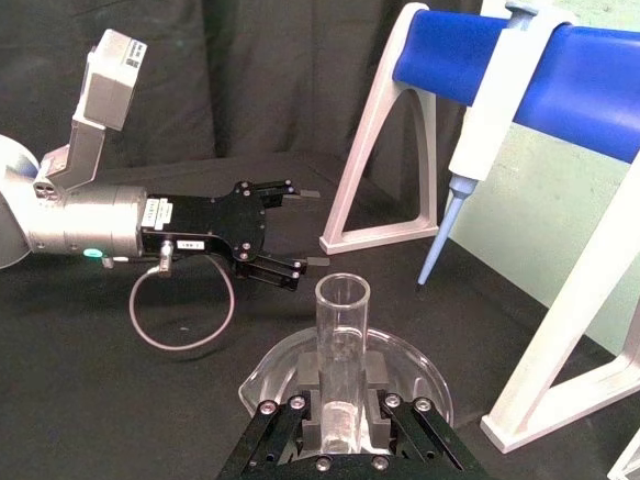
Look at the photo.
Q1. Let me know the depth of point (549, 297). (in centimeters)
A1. 80.2 centimeters from the camera.

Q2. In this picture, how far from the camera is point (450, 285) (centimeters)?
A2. Close to 49.4 centimeters.

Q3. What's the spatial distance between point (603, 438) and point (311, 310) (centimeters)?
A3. Approximately 25.8 centimeters.

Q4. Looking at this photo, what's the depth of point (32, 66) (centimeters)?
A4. 58.9 centimeters or so.

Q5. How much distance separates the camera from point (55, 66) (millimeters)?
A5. Looks like 600 millimeters.

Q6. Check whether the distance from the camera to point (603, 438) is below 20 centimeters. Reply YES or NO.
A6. NO

